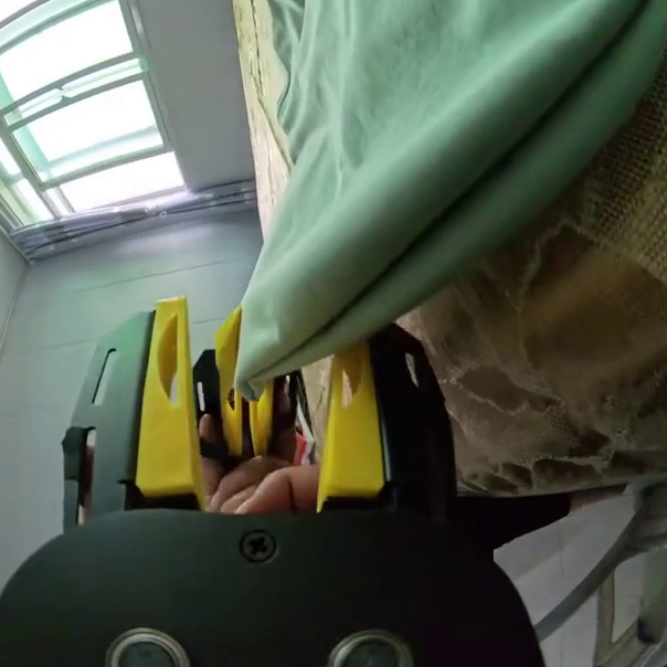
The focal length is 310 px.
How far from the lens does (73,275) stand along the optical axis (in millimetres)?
2357

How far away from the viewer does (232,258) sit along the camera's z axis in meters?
2.643

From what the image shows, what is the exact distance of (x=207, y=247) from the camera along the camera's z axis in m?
2.669

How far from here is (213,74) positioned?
1574 mm

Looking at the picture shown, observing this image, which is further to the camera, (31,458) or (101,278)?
(101,278)

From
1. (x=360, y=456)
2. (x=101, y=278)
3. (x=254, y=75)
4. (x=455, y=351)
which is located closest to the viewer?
(x=360, y=456)

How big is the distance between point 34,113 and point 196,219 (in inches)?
76.36

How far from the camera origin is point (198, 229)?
2753mm

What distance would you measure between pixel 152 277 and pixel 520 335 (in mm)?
2956

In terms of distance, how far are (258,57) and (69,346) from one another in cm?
274.6

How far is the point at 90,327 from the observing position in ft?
7.116

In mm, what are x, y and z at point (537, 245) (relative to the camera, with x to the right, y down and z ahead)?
(69, -27, 89)

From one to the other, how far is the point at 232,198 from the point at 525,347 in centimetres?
300.3

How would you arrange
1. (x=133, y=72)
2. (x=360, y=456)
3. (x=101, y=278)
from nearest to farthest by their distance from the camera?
(x=360, y=456), (x=133, y=72), (x=101, y=278)

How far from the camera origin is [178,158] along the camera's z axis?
85.12 inches

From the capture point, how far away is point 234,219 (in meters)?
2.855

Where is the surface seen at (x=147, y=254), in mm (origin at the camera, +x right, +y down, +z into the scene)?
(-1795, -771, 2563)

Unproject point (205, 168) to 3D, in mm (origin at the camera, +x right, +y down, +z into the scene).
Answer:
(-1093, -1485, 2340)

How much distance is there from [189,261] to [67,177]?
154.9 cm

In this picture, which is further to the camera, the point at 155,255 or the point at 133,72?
the point at 155,255

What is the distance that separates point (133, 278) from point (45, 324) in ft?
3.427

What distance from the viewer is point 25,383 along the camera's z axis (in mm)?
1832

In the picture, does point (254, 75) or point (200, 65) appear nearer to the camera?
point (254, 75)
